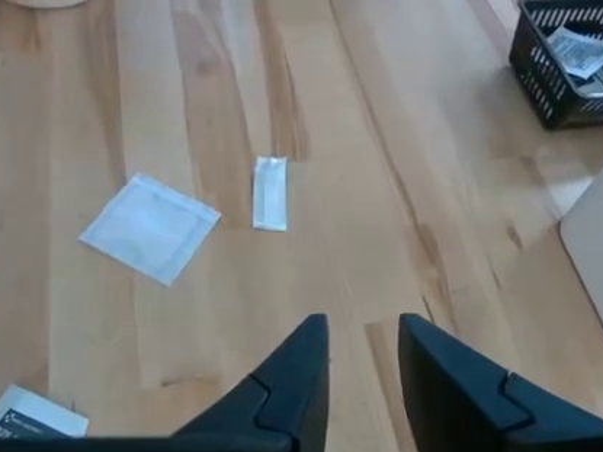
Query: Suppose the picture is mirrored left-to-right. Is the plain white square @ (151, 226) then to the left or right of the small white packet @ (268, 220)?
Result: Right
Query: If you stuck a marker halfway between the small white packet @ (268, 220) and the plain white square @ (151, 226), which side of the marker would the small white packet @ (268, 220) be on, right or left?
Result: Right
